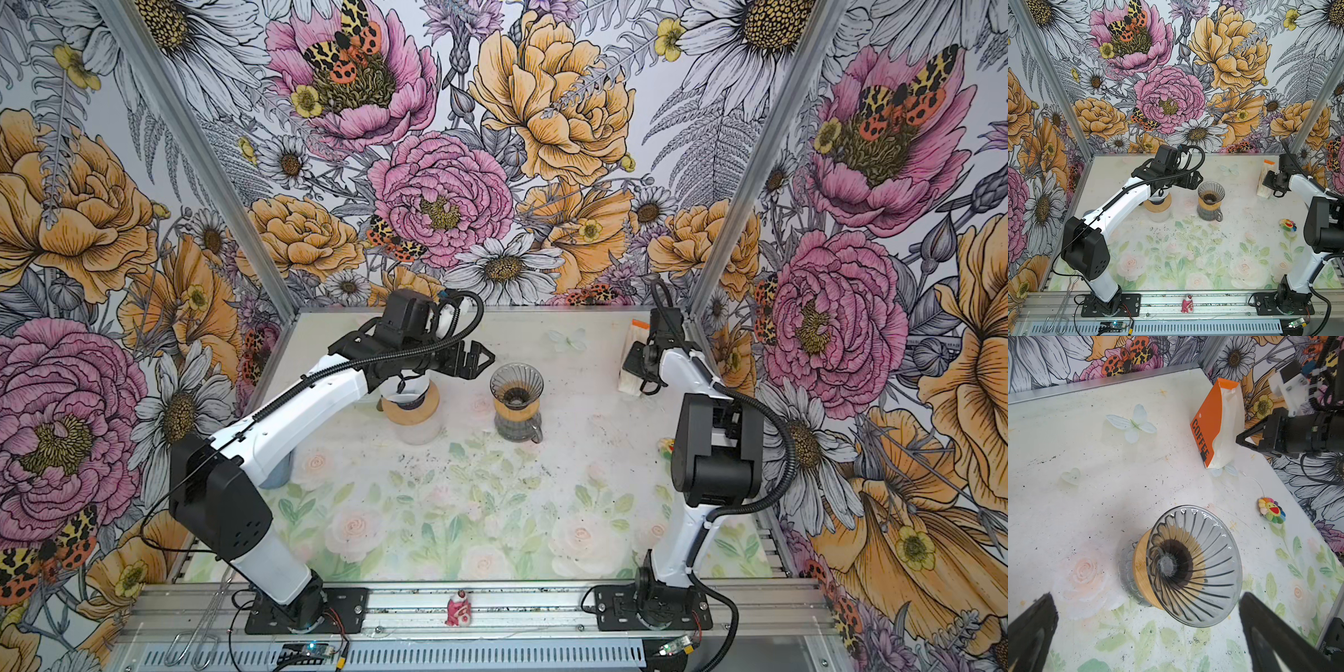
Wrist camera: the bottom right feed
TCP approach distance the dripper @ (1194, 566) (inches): 4.6
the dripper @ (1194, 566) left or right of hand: right
